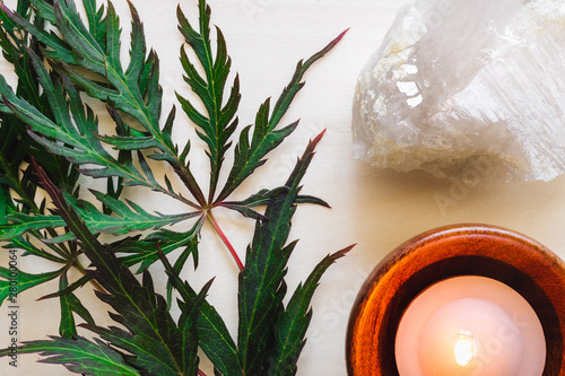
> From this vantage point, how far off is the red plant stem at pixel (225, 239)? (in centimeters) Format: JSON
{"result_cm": 20.4}
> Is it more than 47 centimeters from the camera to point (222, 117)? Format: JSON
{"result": false}
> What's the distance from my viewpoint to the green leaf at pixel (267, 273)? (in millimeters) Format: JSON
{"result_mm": 192}
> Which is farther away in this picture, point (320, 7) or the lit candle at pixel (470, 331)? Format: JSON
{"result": "point (320, 7)"}
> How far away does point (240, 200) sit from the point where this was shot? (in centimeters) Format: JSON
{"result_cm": 20.6}
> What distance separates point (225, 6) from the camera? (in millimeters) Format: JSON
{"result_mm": 210}
